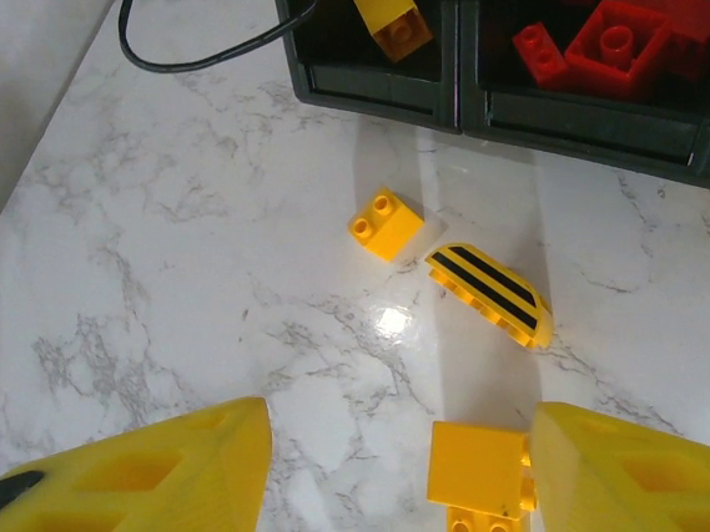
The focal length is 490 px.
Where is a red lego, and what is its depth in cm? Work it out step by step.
Position in the image: (623, 34)
Opposite edges: (576, 38), (664, 65)
Apparent size = √((664 − 576)² + (65 − 38)²) = 92 px
Physical size ≈ 4.3 cm
Distance = focal length × physical size / apparent size = 490 × 4.3 / 92 = 22.9 cm
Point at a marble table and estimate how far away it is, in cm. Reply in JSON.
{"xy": [186, 246], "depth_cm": 36.0}
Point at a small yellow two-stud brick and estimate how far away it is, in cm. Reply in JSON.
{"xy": [386, 223], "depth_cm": 25.6}
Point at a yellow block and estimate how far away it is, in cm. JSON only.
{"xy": [479, 470], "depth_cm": 19.6}
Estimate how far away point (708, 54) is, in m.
0.22
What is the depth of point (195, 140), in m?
0.40
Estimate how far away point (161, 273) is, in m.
0.36
